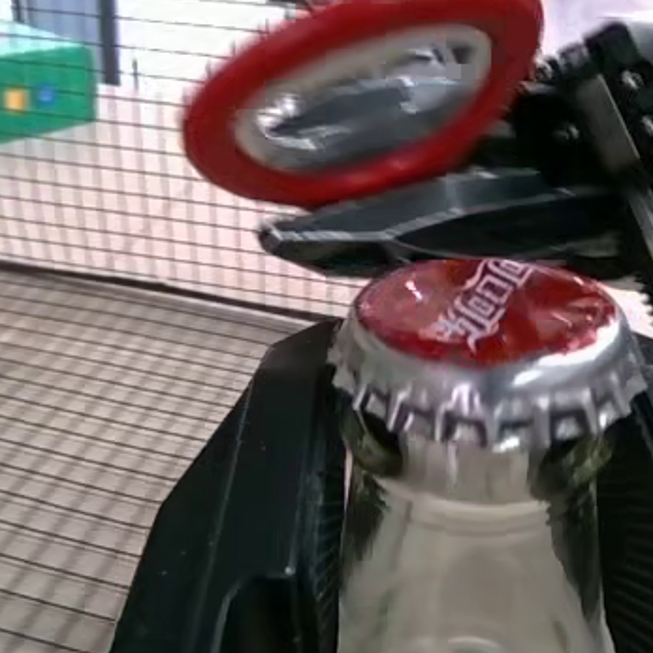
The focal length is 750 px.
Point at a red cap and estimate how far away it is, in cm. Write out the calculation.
Position in the image: (488, 313)
Endpoints: (354, 313), (618, 313)
Apparent size = 618 − 354 = 264 px
Physical size ≈ 2.6 cm
Distance from the camera = focal length × physical size / apparent size = 750 × 2.6 / 264 = 7.4 cm
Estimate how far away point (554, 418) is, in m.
0.065
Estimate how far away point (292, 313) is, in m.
0.401
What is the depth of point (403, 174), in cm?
13.3
